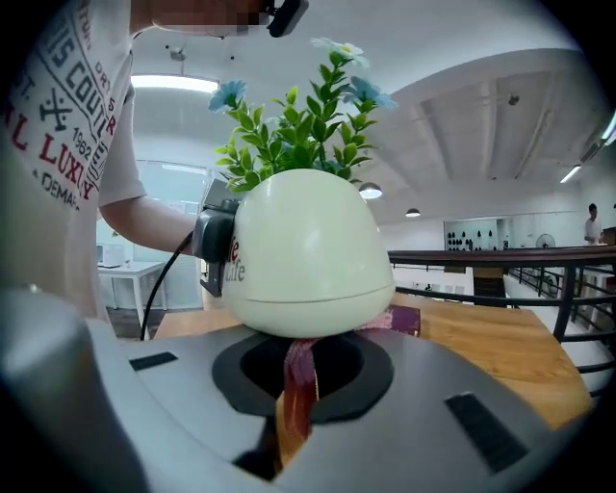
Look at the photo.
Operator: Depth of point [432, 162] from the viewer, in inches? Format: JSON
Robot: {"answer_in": 117.6}
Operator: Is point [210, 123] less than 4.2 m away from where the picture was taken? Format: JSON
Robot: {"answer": true}
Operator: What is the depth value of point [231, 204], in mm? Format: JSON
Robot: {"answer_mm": 150}
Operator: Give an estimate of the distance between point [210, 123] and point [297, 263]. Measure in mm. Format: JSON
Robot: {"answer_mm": 3396}
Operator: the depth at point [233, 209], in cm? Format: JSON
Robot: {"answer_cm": 14.8}
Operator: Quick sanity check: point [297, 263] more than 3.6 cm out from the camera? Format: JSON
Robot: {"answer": true}
